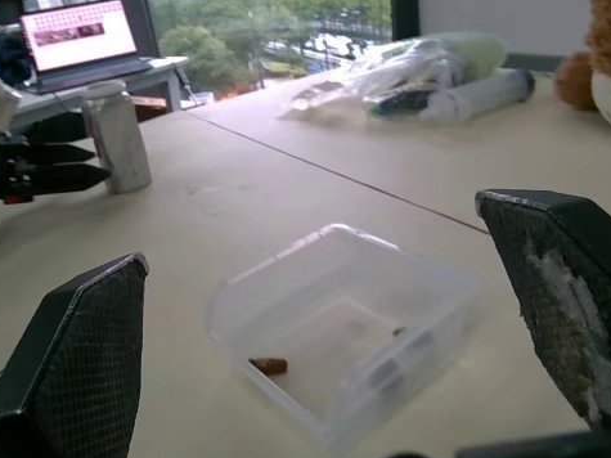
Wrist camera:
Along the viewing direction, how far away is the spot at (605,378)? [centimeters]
I'd say 6.8 cm.
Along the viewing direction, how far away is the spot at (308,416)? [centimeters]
I'd say 20.7 cm.
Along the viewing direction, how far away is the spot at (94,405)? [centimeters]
I'd say 6.9 cm.
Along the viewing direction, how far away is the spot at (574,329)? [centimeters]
I'd say 7.3 cm.
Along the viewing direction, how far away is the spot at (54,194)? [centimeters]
I'd say 52.1 cm.
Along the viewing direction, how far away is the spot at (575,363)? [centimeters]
I'd say 7.4 cm.
